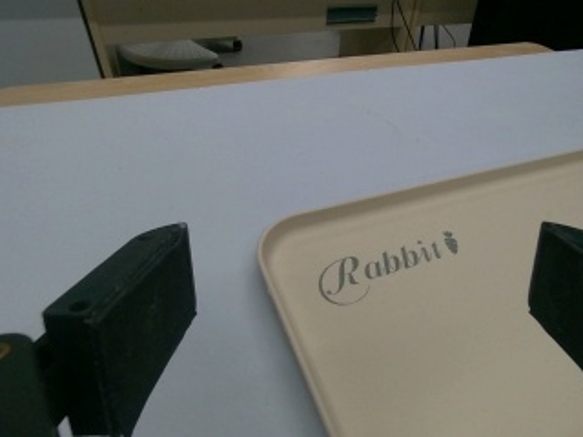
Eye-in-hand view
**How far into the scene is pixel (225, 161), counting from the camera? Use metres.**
0.322 m

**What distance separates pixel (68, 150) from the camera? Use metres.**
0.329 m

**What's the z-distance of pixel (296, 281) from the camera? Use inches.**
9.0 in

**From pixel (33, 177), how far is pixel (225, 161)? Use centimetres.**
13.8 cm

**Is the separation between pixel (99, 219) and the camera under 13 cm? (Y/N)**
N

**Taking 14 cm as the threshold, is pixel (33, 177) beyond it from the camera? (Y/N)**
Y

